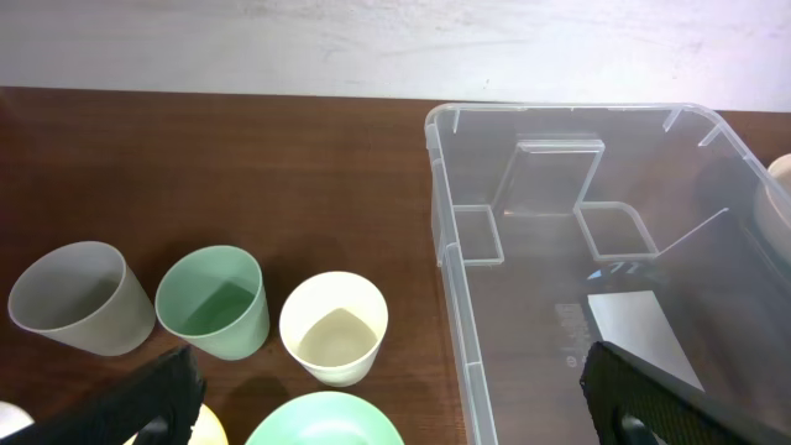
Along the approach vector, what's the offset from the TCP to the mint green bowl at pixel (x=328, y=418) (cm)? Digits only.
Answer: 14.0
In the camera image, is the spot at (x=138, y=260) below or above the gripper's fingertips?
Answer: above
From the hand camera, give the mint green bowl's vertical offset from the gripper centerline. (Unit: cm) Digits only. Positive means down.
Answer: 19.9
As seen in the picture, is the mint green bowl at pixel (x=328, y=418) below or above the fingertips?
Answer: below
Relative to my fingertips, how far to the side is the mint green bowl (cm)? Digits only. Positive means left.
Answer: 5.2
